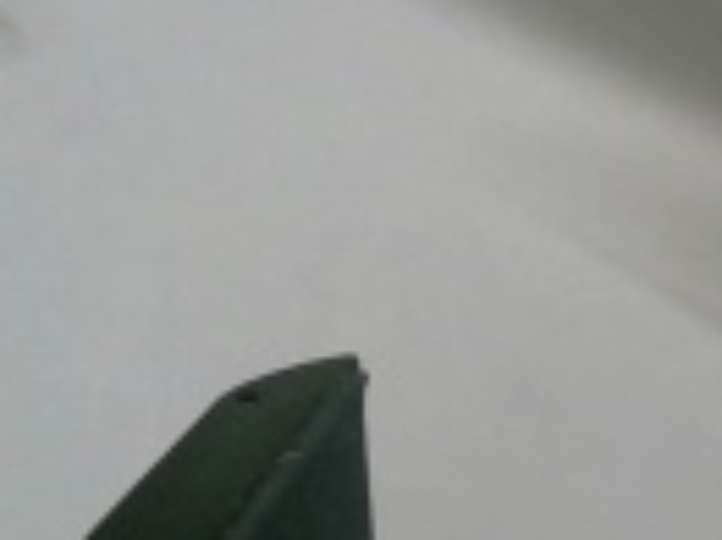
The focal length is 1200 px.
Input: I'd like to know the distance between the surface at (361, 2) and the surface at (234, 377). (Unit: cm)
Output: 9.9 centimeters
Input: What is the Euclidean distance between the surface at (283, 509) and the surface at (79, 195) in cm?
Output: 17.5 centimeters
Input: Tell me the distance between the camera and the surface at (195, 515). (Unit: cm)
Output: 7.7 centimeters
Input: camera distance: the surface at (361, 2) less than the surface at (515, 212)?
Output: no
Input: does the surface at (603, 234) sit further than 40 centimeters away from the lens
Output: no
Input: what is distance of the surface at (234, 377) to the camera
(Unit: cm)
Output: 21.2 centimeters
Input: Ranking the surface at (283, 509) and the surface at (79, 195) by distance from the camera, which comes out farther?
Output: the surface at (79, 195)
